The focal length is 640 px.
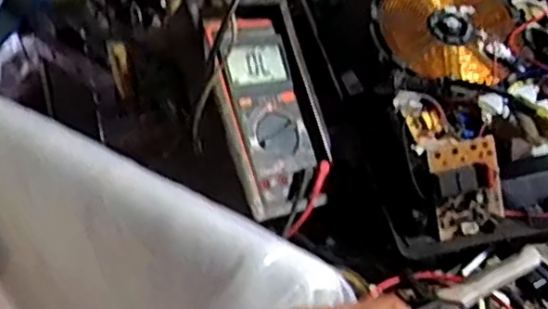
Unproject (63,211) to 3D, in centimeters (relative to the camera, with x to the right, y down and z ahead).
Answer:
(-13.8, 3.7, 42.5)

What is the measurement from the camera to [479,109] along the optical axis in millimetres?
565

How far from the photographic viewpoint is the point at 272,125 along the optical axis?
0.580 metres

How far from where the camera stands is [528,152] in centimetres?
53.3

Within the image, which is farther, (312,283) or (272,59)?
(272,59)

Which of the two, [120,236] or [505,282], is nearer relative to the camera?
[120,236]

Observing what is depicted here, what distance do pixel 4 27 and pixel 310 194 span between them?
299mm

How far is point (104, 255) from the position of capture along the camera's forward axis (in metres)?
0.411

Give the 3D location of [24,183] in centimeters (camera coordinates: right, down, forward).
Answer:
(-16.9, 1.9, 44.0)

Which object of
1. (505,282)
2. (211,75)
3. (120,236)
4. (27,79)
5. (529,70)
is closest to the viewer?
(120,236)

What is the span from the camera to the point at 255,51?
593mm

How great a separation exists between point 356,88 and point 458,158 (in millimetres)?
170

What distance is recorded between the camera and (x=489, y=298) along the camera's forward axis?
1.642 ft

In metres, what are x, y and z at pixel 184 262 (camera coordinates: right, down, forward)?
(-0.051, 0.062, 0.375)

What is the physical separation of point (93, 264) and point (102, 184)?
0.174 ft

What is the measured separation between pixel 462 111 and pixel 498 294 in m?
0.160

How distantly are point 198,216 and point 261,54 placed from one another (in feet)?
0.818

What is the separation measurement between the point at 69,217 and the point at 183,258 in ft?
0.316

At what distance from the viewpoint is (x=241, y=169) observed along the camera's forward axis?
0.539m

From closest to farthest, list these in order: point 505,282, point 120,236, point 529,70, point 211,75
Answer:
point 120,236, point 505,282, point 211,75, point 529,70

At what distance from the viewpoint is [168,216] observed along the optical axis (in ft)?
1.265

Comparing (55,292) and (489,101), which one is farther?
(489,101)

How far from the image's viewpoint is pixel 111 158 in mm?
427
